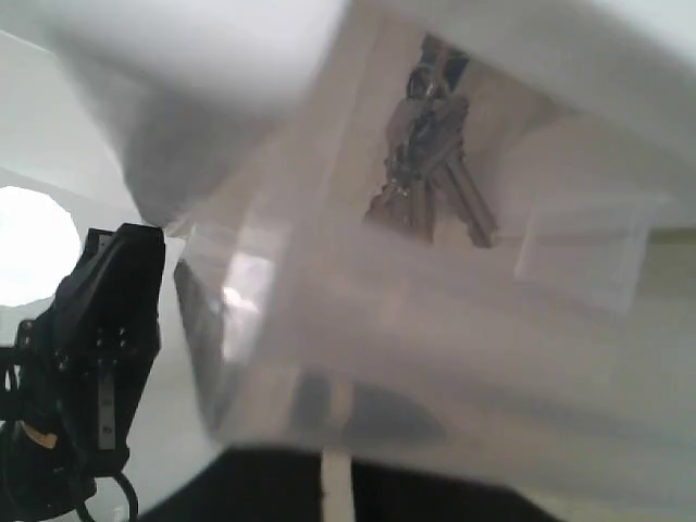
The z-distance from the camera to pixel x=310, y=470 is 2.8 in.
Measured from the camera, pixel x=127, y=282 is 10.6 in away.
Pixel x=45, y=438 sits 11.6 in from the camera.
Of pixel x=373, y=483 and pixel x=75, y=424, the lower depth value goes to pixel x=373, y=483.
